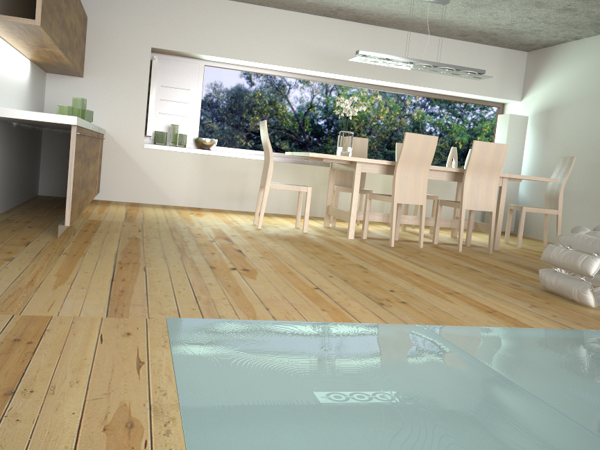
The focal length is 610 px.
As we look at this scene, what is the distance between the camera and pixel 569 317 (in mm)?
3180

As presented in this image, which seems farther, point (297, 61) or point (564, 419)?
point (297, 61)

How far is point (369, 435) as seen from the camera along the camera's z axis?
5.05 feet

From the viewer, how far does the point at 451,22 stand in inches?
278

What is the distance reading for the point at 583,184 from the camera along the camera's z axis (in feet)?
22.9

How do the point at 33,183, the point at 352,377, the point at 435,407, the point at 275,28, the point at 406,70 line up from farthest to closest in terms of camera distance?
1. the point at 406,70
2. the point at 275,28
3. the point at 33,183
4. the point at 352,377
5. the point at 435,407

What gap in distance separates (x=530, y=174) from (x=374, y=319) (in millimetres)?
5972

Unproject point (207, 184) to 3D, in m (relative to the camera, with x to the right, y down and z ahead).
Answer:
(-1.11, -0.49, 7.34)

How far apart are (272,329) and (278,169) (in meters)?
5.24

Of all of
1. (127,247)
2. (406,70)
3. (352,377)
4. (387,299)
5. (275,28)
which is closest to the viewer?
(352,377)

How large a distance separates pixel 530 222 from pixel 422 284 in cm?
474

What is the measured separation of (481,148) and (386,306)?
2953mm

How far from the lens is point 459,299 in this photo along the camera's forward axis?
3386mm

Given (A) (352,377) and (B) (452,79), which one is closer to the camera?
(A) (352,377)

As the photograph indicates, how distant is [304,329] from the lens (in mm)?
2455

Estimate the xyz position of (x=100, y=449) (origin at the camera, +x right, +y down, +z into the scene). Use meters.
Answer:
(-0.43, 0.48, 1.34)

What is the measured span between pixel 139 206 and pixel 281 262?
3.27m

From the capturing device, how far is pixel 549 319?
3.08 metres

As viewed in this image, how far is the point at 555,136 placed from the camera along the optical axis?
7.52m

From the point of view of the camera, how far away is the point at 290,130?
26.1 ft

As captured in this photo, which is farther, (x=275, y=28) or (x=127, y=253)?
(x=275, y=28)

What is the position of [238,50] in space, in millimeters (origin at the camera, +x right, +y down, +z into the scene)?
(-728, -2063, 7239)

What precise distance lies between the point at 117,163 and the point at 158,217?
151cm
